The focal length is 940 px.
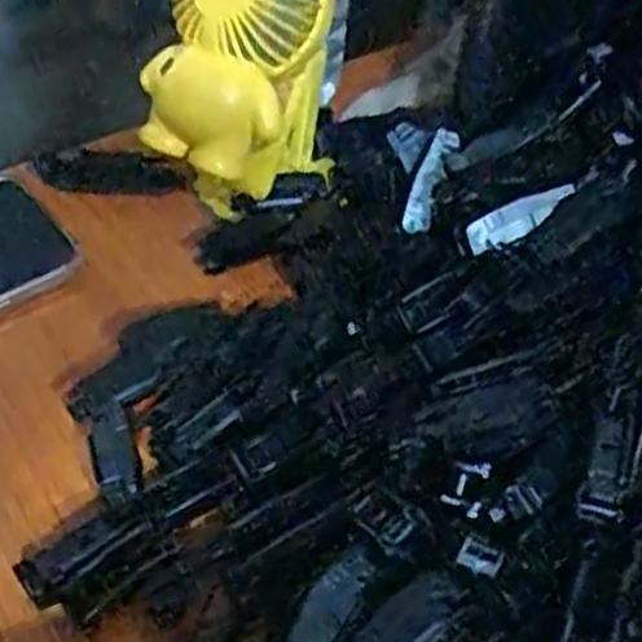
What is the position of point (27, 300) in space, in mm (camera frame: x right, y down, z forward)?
(-135, -9, 429)

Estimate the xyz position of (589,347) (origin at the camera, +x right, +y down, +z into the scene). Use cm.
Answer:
(9.9, 1.0, 35.3)

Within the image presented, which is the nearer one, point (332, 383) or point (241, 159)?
point (332, 383)

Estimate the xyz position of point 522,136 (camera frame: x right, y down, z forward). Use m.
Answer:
(0.086, -0.079, 0.413)

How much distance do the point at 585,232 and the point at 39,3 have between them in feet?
1.478

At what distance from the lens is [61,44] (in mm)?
714

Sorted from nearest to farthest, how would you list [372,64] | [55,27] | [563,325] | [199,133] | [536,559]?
1. [536,559]
2. [563,325]
3. [199,133]
4. [372,64]
5. [55,27]

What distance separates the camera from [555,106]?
0.418 m

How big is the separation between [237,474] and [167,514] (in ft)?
0.097

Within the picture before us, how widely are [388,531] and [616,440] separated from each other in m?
0.085

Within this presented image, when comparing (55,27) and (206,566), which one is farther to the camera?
(55,27)

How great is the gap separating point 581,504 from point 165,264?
240 millimetres

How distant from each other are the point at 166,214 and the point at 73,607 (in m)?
0.226

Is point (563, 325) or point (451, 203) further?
point (451, 203)

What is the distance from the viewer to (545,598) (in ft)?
0.983

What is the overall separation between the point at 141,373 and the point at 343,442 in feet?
0.324

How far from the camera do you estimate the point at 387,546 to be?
0.319 metres

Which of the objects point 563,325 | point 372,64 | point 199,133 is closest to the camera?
point 563,325

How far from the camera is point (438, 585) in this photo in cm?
30.6

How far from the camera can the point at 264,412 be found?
0.370 meters

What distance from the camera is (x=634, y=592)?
296 mm

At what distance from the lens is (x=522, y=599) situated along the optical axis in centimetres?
30.1

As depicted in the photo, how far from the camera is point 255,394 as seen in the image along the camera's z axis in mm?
376
